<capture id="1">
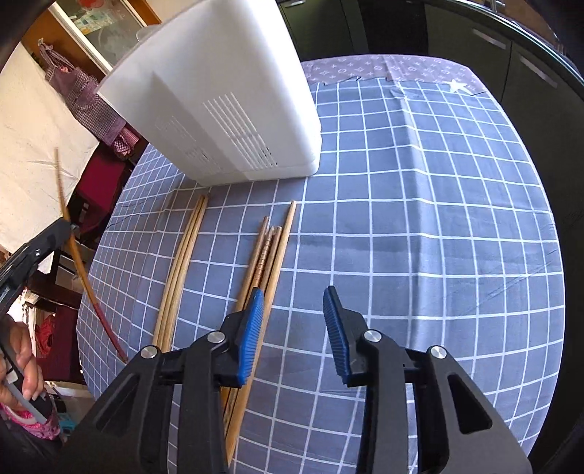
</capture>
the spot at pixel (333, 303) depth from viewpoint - 107mm
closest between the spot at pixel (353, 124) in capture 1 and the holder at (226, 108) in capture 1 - the holder at (226, 108) in capture 1
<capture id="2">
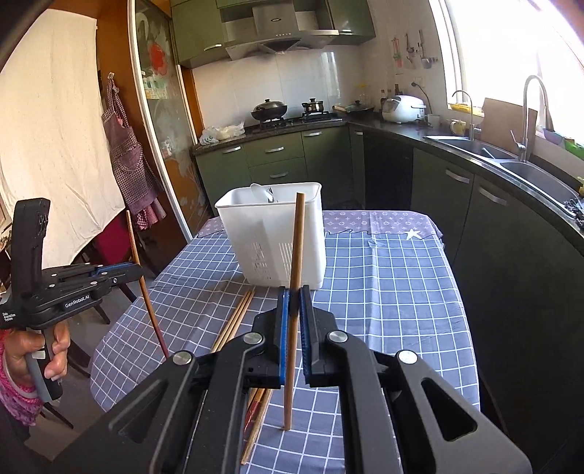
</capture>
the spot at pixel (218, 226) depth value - 598mm
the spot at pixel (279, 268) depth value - 343mm
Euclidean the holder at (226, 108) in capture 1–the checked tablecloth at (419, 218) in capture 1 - 150mm
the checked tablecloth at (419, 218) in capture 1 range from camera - 140mm
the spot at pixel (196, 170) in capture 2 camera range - 1728mm
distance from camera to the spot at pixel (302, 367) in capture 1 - 130mm
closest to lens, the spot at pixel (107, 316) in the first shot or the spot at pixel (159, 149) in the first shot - the spot at pixel (159, 149) in the first shot
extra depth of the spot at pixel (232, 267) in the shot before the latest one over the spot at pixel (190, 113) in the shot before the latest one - 50mm
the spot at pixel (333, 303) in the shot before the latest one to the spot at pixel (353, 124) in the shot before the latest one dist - 176mm
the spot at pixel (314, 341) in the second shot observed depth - 79mm
